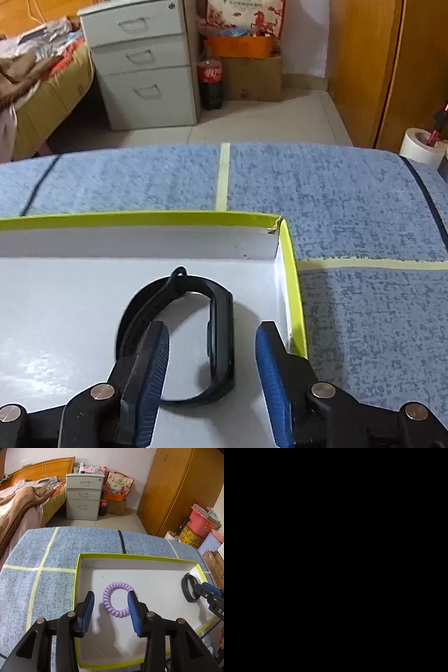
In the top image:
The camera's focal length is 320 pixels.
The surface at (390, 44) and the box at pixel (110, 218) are 85 centimetres apart.
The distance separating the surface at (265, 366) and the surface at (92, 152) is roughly 23 centimetres.
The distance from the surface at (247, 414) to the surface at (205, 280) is 6 centimetres.
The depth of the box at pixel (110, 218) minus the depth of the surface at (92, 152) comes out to -9 centimetres.
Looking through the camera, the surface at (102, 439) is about 6 centimetres away.
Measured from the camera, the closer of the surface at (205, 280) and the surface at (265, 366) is the surface at (265, 366).
